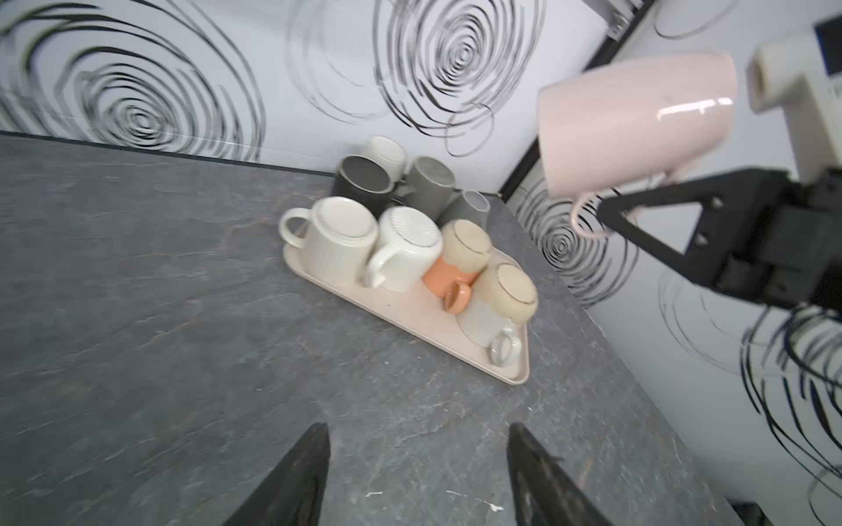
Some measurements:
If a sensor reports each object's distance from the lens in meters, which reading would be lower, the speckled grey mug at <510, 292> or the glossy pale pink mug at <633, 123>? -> The glossy pale pink mug
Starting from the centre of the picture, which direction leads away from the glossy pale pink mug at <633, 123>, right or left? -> Left
